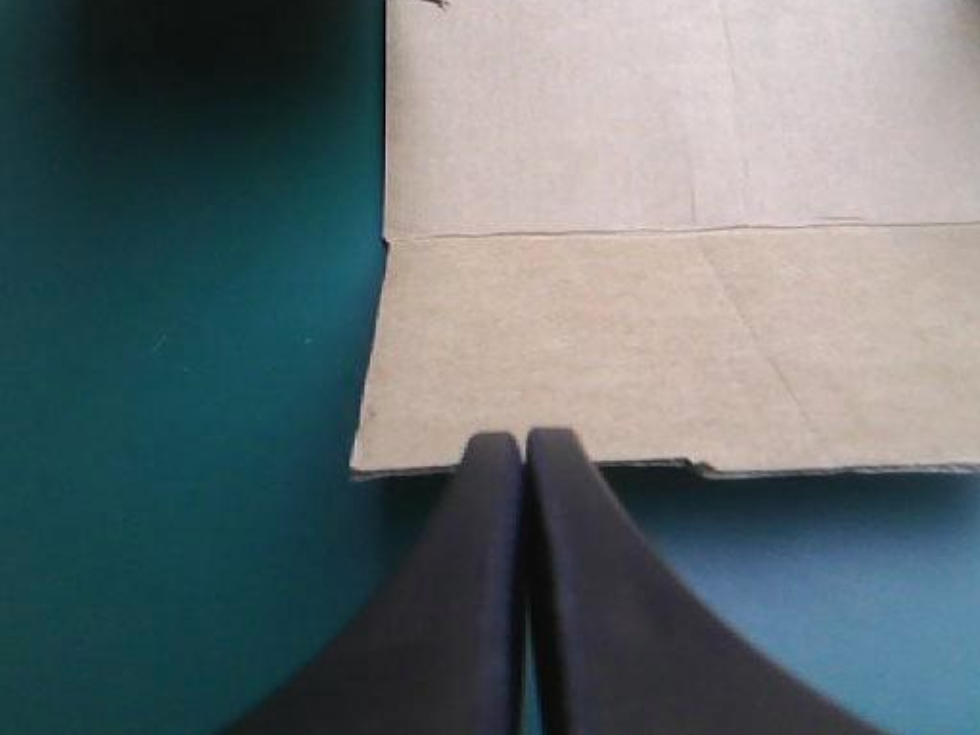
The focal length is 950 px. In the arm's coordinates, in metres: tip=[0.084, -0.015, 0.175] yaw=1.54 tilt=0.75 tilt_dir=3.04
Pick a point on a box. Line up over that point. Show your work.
Box: at (714, 87)
Where the gripper would land: (496, 557)
Gap right in the image ≈ 0.059 m
Gap up in the image ≈ 0.118 m
Image right, in the arm's axes = (cos(yaw), sin(yaw)) = (cos(1.54), sin(1.54)) = (0.031, 1.000)
Image up, in the arm's axes = (-sin(yaw), cos(yaw)) = (-1.000, 0.031)
Move = gap right · image right + gap up · image up = 0.059 · (0.031, 1.000) + 0.118 · (-1.000, 0.031) = (-0.116, 0.063) m
Target = tip + move = (0.084, -0.015) + (-0.116, 0.063) = (-0.032, 0.048) m
Length of the move = √((-0.116)² + 0.063²) = 0.132 m
Lined up already (within 0.02 m)? 0.132 ≥ 0.02, so no
